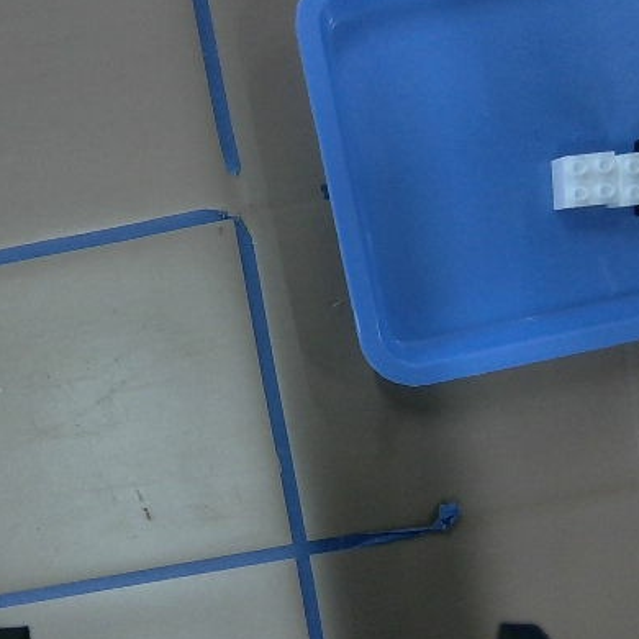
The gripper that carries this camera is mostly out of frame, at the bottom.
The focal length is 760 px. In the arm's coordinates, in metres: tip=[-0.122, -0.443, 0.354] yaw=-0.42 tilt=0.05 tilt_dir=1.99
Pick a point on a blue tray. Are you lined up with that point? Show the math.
Blue tray: at (457, 76)
Going straight down, the gripper lands at: (251, 402)
Offset right in the picture ≈ 0.137 m
Offset up in the picture ≈ 0.211 m
Picture right, in the arm's axes = (cos(yaw), sin(yaw)) = (cos(-0.42), sin(-0.42)) = (0.913, -0.408)
Picture up, in the arm's axes = (-sin(yaw), cos(yaw)) = (0.408, 0.913)
Move = offset right * picture right + offset up * picture up = 0.137 * (0.913, -0.408) + 0.211 * (0.408, 0.913) = (0.211, 0.137) m
Goal = tip + move = (-0.122, -0.443) + (0.211, 0.137) = (0.089, -0.306) m
Length of the move = sqrt(0.211^2 + 0.137^2) = 0.252 m
Lined up (within 0.02 m)? 0.252 >= 0.02, so no
